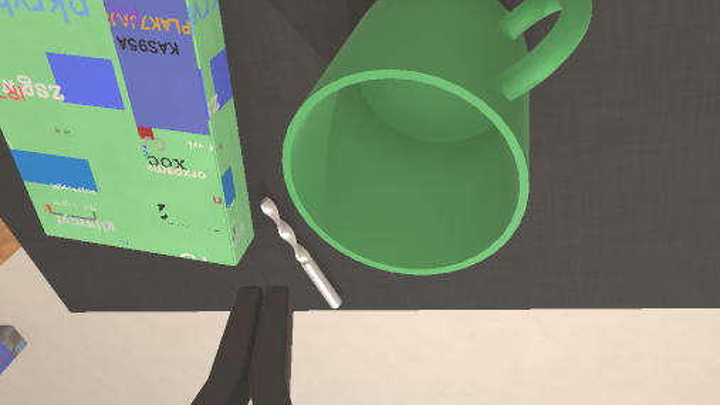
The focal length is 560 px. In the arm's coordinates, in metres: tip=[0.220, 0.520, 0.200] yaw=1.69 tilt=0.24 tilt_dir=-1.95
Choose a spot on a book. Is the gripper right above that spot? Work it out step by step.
Book: pixel (121, 87)
Spot straight below the gripper: (395, 43)
Error right in the picture: about -0.139 m
Error up in the picture: about -0.023 m
Picture right, in the arm's axes = (cos(yaw), sin(yaw)) = (cos(1.69), sin(1.69)) = (-0.119, 0.993)
Picture up, in the arm's axes = (-sin(yaw), cos(yaw)) = (-0.993, -0.119)
Move = error right * picture right + error up * picture up = -0.139 * (-0.119, 0.993) + (-0.023) * (-0.993, -0.119) = (0.039, -0.135) m
Target = tip + move = (0.220, 0.520) + (0.039, -0.135) = (0.259, 0.385) m
Distance to move = sqrt(0.039^2 + (-0.135)^2) = 0.141 m
Lined up (within 0.02 m)? 0.141 >= 0.02, so no
